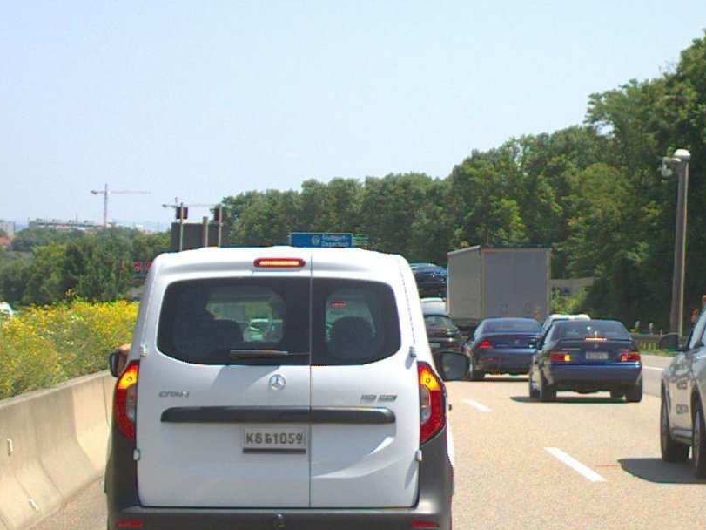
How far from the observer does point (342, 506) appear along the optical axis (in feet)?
47.3

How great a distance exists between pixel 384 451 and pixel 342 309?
73 cm

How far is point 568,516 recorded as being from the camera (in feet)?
70.0

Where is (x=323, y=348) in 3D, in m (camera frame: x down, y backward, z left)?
(0.40, -14.33, 0.14)

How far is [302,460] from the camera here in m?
14.4

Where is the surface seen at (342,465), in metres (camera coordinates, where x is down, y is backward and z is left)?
(0.96, -14.43, 0.05)

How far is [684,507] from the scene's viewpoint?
22354 mm

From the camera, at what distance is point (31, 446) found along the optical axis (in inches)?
776

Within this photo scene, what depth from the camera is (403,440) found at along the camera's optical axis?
14486 mm

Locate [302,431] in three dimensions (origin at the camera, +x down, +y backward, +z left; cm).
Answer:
(80, -1444, 24)

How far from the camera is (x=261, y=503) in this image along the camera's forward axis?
568 inches

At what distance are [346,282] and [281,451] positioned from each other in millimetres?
877

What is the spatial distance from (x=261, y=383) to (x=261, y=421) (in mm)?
188

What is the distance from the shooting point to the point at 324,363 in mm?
14315

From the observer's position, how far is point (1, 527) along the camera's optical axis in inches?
690
